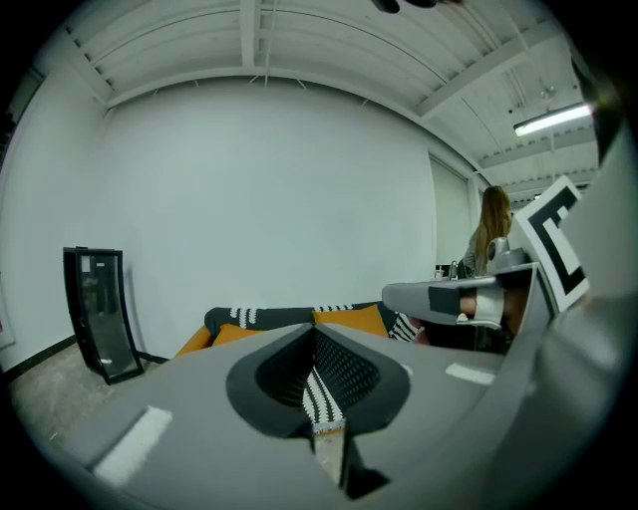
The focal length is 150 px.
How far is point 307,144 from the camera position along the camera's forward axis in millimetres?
1099

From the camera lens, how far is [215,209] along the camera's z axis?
3.104ft

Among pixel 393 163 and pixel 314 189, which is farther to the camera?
pixel 393 163

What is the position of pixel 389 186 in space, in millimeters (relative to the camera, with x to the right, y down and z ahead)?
(681, -647, 1303)

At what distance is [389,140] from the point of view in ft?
4.298

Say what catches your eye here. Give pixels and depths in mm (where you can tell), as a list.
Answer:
- white wall (279, 198): 1061 mm
- black panel (101, 309)

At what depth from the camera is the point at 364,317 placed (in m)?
1.044

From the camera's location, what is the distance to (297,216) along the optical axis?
109.7 cm

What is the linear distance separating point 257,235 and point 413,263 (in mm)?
1472

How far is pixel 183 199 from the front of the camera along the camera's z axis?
34.42 inches

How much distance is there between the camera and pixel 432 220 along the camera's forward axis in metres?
1.474

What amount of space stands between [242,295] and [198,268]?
38.3 cm

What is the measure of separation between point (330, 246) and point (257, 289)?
636mm

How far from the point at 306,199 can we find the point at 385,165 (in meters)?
0.897

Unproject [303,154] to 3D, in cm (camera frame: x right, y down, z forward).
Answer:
(-12.2, -80.6, 109.3)

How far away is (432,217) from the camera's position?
1475 mm

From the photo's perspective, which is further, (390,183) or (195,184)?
(390,183)

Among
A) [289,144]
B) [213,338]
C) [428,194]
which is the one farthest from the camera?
[428,194]
